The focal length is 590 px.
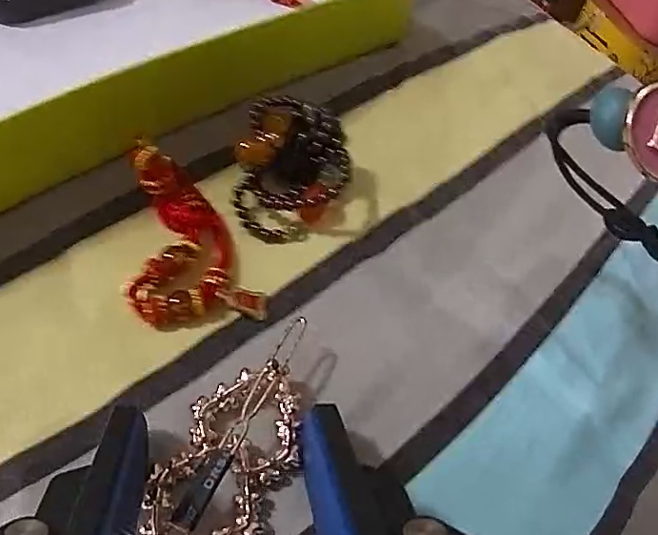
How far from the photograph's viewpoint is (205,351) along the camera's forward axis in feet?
0.457

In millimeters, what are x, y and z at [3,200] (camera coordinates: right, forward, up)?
(-91, 145, 19)

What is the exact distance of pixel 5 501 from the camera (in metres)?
0.106

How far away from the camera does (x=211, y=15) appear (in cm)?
22.8

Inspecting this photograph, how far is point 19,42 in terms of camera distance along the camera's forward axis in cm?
19.7

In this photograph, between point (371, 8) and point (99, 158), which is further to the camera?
point (371, 8)

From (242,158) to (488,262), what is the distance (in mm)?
80

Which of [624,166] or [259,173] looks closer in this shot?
[259,173]

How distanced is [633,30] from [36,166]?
94.7 cm

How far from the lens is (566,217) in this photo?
19.6 cm

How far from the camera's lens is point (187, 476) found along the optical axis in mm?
118

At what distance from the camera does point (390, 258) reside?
0.168 meters

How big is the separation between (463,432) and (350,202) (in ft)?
0.252

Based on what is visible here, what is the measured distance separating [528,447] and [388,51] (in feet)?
0.550

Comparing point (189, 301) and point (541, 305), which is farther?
point (541, 305)

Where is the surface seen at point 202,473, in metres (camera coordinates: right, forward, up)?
(-0.026, 0.119, -0.045)

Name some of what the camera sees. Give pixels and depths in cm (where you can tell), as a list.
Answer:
- red bracelet (191, 243)
- gold rhinestone hair clip (226, 477): 12.0 cm
- lime-green tray (83, 119): 14.6 cm

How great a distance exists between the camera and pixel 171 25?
0.219 m
